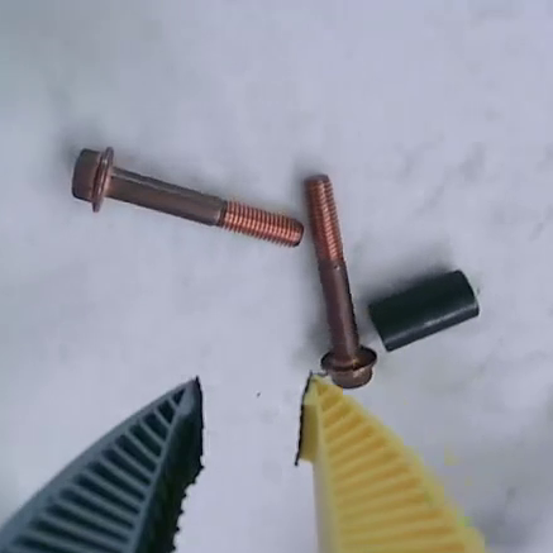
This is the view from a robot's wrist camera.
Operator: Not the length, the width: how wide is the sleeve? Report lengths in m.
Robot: 0.019m
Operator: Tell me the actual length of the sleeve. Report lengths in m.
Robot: 0.034m
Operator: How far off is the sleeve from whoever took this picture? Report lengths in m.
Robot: 0.195m
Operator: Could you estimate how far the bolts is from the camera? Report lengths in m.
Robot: 0.188m
